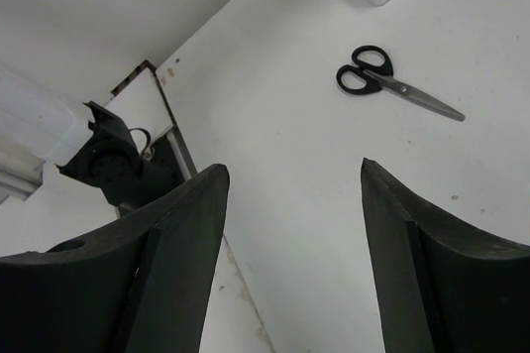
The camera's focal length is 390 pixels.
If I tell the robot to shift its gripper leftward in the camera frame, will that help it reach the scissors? no
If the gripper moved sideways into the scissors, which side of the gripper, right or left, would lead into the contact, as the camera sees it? right
